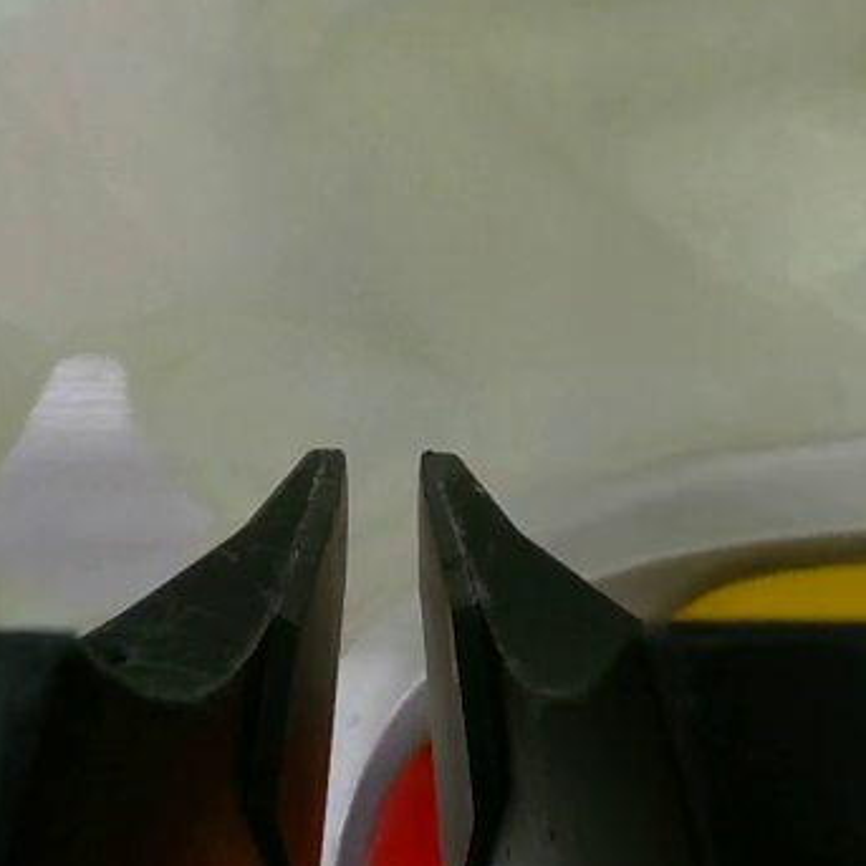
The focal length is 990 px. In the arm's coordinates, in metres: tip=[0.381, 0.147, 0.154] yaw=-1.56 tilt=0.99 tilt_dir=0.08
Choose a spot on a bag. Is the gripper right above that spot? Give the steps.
Bag: pixel (465, 109)
Spot straight below the gripper: (443, 472)
Offset right in the picture ≈ 0.009 m
Offset up in the picture ≈ 0.108 m
Picture right, in the arm's axes = (cos(yaw), sin(yaw)) = (cos(-1.56), sin(-1.56)) = (0.011, -1.000)
Picture up, in the arm's axes = (-sin(yaw), cos(yaw)) = (1.000, 0.011)
Move = offset right * picture right + offset up * picture up = 0.009 * (0.011, -1.000) + 0.108 * (1.000, 0.011) = (0.108, -0.008) m
Target = tip + move = (0.381, 0.147) + (0.108, -0.008) = (0.489, 0.139) m
Length of the move = sqrt(0.108^2 + (-0.008)^2) = 0.108 m
Lined up (within 0.02 m)? 0.108 >= 0.02, so no
